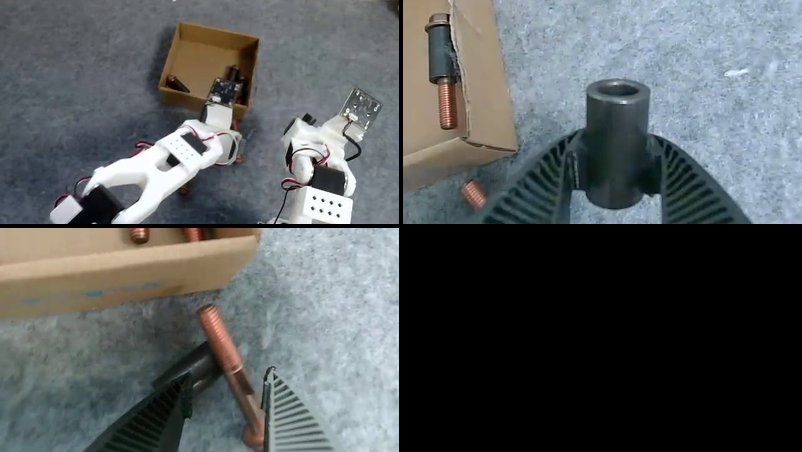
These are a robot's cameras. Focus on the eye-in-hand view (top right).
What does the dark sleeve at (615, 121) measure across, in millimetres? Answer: The dark sleeve at (615, 121): about 18 millimetres.
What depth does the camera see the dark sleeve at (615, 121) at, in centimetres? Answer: That's 11.3 centimetres.
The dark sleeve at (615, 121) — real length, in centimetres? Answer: That's around 4.1 centimetres.
